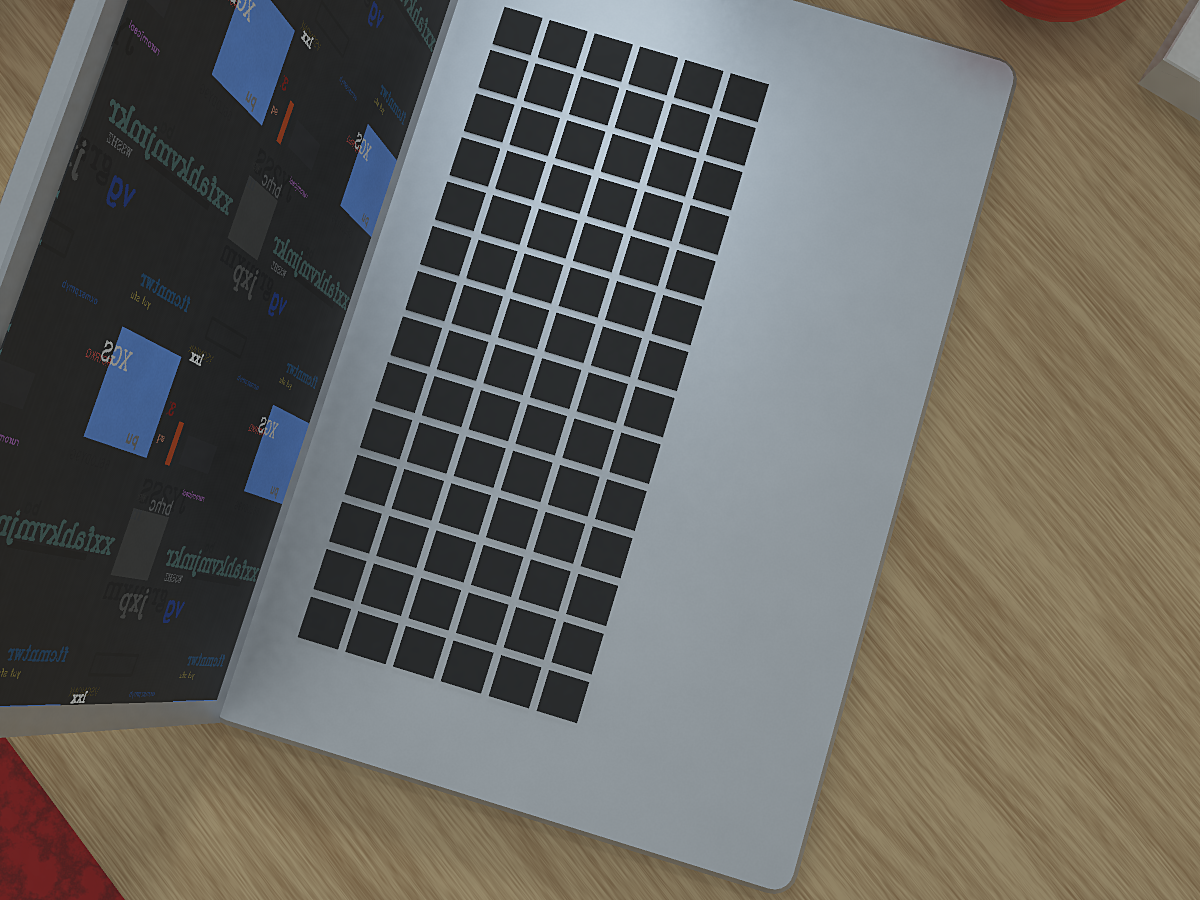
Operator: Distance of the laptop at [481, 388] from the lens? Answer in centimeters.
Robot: about 52.7 centimetres
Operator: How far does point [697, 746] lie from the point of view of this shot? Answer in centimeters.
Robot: about 51.2 centimetres
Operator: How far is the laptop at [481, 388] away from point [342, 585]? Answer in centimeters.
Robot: about 9.3 centimetres
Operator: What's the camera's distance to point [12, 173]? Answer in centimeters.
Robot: about 32.6 centimetres
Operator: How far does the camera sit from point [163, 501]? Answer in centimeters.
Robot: about 42.5 centimetres
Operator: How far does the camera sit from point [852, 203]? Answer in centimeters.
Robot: about 53.8 centimetres
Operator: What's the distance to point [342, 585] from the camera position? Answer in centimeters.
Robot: about 51.7 centimetres
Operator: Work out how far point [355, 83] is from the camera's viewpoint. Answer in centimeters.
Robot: about 47.6 centimetres
